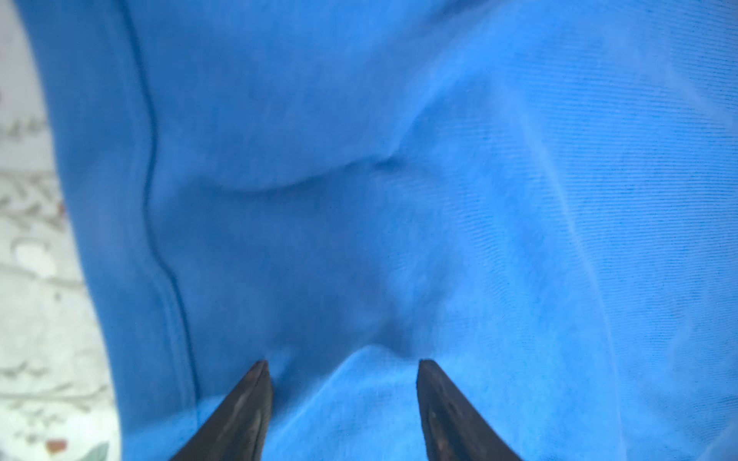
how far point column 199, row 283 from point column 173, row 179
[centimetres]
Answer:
3.2
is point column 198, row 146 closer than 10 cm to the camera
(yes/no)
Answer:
Yes
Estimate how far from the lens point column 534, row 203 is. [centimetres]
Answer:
9.7
